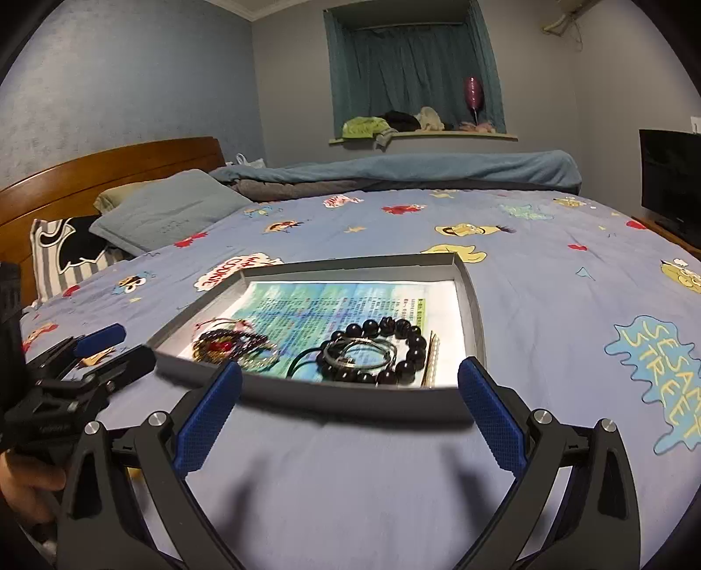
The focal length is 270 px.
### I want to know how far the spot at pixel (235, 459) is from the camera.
13.0 cm.

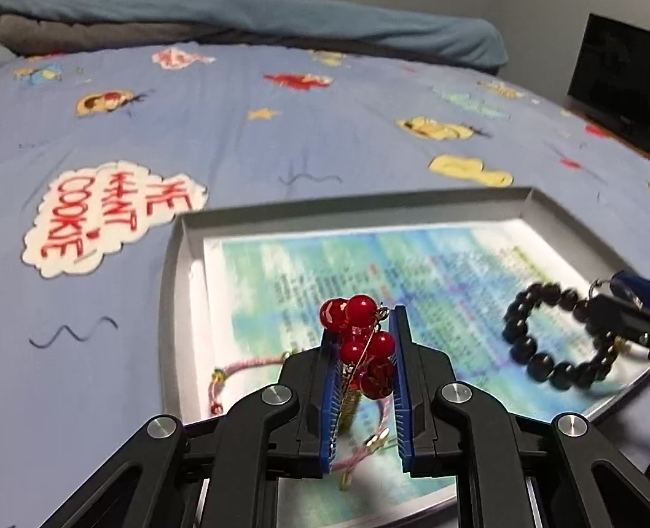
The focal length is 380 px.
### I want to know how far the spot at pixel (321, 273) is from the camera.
23.5 cm.

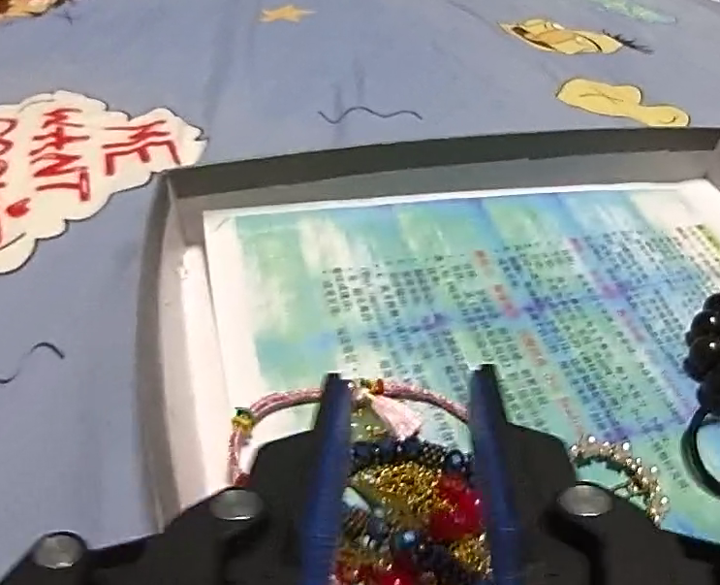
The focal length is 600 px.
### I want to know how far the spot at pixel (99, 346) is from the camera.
18.6 cm.

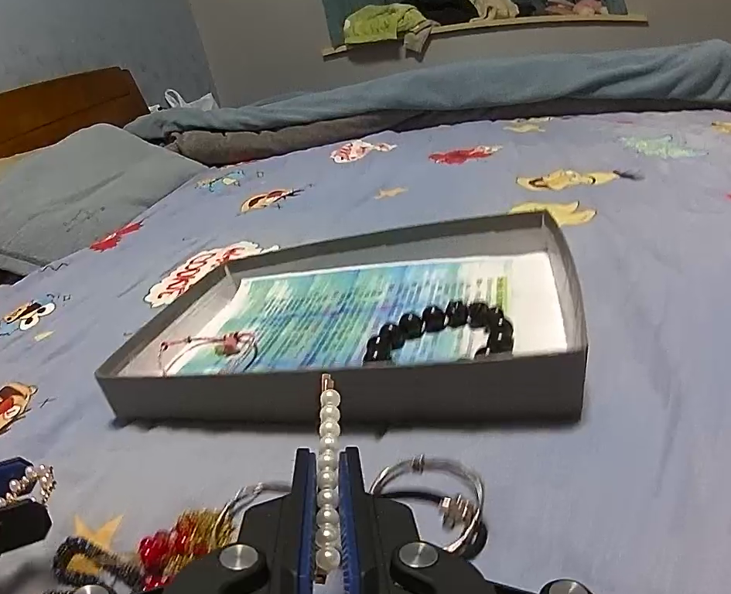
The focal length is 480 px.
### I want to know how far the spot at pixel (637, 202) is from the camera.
42.1 cm.

